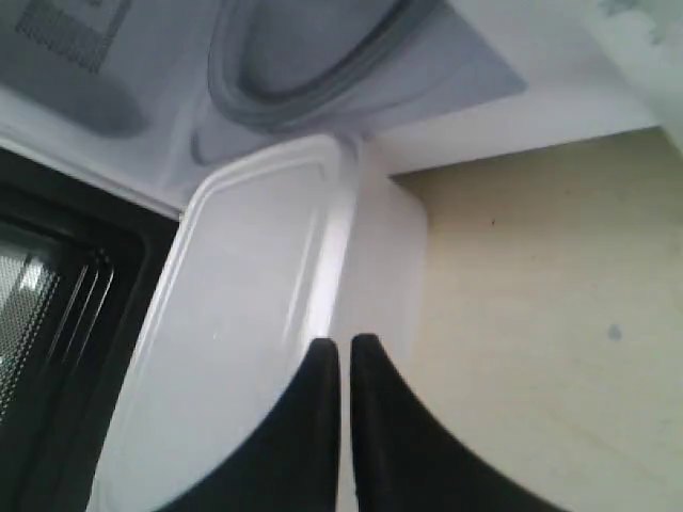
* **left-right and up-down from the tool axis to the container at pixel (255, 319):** Left 30 mm, down 26 mm
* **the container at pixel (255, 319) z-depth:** 195 mm
